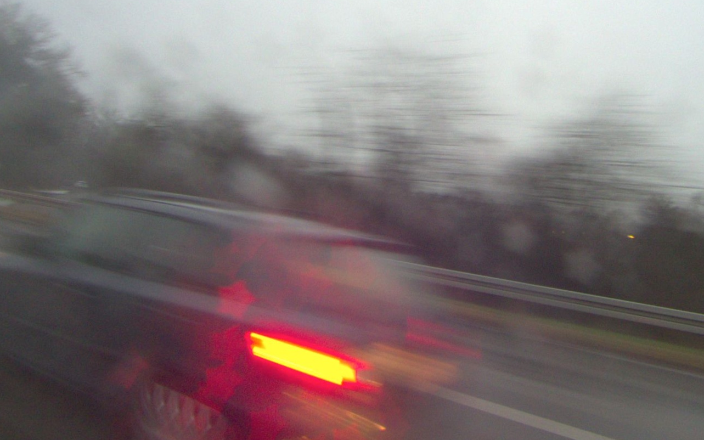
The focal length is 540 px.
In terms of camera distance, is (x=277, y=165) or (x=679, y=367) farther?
(x=277, y=165)

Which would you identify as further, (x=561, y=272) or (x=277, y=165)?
(x=277, y=165)

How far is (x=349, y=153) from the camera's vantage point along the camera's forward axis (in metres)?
20.1

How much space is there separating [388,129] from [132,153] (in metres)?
19.7

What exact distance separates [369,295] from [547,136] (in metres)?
21.2

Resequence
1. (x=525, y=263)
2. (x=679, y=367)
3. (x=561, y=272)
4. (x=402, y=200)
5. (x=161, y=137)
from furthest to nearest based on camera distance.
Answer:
(x=161, y=137) > (x=402, y=200) > (x=561, y=272) > (x=525, y=263) > (x=679, y=367)

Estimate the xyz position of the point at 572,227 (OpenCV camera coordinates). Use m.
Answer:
(7.33, 0.26, 17.36)

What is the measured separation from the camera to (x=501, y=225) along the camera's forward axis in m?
22.2

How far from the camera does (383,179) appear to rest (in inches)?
842

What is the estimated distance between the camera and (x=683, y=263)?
1501cm

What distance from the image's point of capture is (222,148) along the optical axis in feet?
85.3

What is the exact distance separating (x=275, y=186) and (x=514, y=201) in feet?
35.4

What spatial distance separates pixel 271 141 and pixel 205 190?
3828 millimetres

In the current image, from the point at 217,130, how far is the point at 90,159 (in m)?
13.9

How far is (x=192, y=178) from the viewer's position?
30596 mm

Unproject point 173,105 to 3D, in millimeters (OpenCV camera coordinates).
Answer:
(-9201, -5748, 29567)

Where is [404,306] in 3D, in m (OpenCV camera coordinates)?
(0.23, 0.36, 2.30)

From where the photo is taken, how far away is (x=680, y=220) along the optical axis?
15.5m

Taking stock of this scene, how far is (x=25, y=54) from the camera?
54681 millimetres

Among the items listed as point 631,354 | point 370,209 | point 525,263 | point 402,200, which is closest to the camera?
point 631,354

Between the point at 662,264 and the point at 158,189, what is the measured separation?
27224 mm

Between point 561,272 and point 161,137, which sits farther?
point 161,137

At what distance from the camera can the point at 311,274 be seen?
8.65ft
